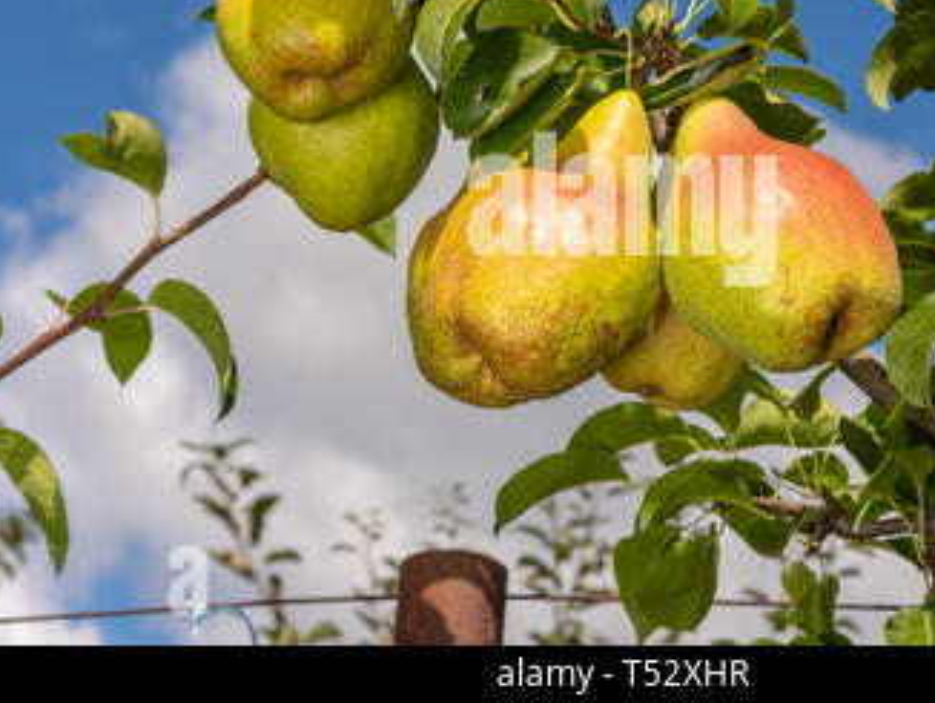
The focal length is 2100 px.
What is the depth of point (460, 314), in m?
0.641
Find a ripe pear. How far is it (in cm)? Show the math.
Position in the image: (540, 268)
Edges: (445, 391), (646, 121)
Size in the image = sqrt((646 - 445)^2 + (391 - 121)^2) = 337 px
Actual size ≈ 10.3 cm
Distance = focal length * actual size / size in the image = 2100 * 10.3 / 337 = 64.2 cm
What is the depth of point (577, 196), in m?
0.648
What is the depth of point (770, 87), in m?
0.766
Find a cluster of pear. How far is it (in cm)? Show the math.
Position in the image: (649, 288)
Edges: (408, 299), (890, 236)
Size in the image = sqrt((890 - 408)^2 + (299 - 236)^2) = 486 px
Actual size ≈ 15.0 cm
Distance = focal length * actual size / size in the image = 2100 * 15.0 / 486 = 64.8 cm
